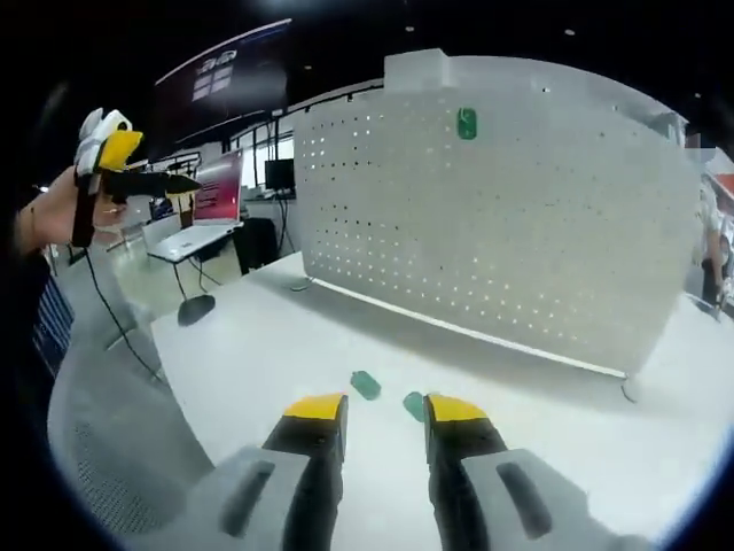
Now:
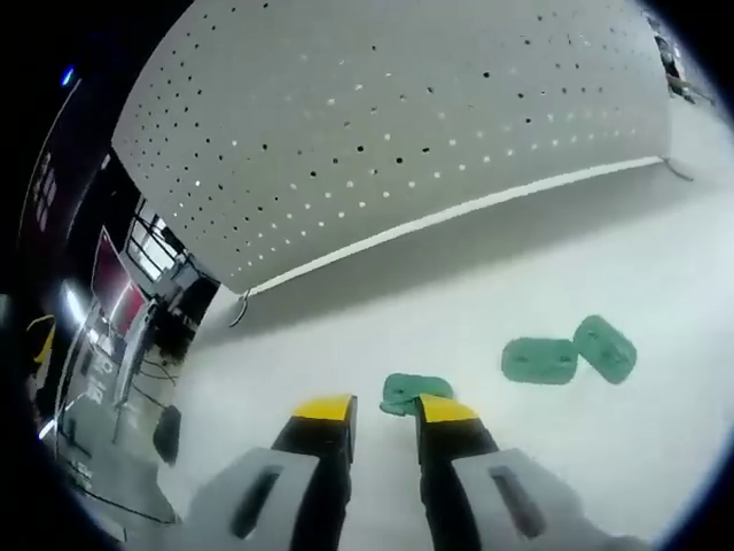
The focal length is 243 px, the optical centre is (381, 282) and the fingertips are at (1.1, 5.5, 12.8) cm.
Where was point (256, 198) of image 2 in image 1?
[359, 230]
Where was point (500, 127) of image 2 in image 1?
[514, 303]
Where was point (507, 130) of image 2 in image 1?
[518, 307]
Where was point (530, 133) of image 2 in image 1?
[531, 317]
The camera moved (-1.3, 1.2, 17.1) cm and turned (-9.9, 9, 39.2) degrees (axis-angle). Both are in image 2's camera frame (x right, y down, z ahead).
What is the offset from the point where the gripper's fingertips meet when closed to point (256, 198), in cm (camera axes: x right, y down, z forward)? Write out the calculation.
In image 1: (359, 230)
Lens distortion: too large to triangulate
Depth: about 22.6 cm
Right of the camera: about -13.5 cm
Down from the camera: about -9.1 cm
Offset = (right, down, depth) - fingertips = (-13.5, -9.1, 22.6) - (1.1, 5.5, 12.8) = (-14.6, -14.6, 9.8) cm
Between the fingers? no
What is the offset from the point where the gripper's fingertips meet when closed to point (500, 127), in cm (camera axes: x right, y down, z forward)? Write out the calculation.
In image 1: (514, 303)
Lens distortion: too large to triangulate
Depth: about 16.3 cm
Right of the camera: about 10.4 cm
Down from the camera: about -13.6 cm
Offset = (right, down, depth) - fingertips = (10.4, -13.6, 16.3) - (1.1, 5.5, 12.8) = (9.3, -19.1, 3.5) cm
Between the fingers? no
